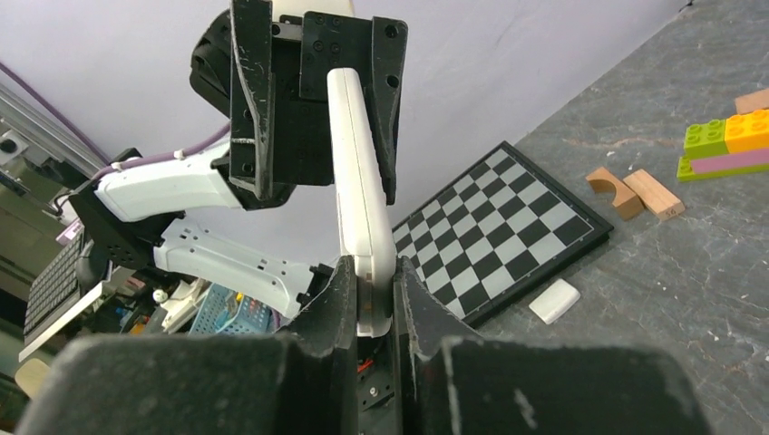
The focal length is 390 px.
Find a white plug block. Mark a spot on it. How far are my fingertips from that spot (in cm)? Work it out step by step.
Where the fingertips would meet: at (378, 262), depth ≈ 15.0 cm
White plug block: at (556, 299), depth ≈ 43.1 cm
Forward = object depth - fingertip depth = 43.1 - 15.0 = 28.1 cm
Right of the fingertips ≈ 19.3 cm
Down from the fingertips ≈ 7.2 cm
Distance = √(forward² + right² + down²) = √(28.1² + 19.3² + 7.2²) = 34.8 cm
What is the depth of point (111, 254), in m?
0.466
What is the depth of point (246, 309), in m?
0.537
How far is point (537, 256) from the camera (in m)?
0.467
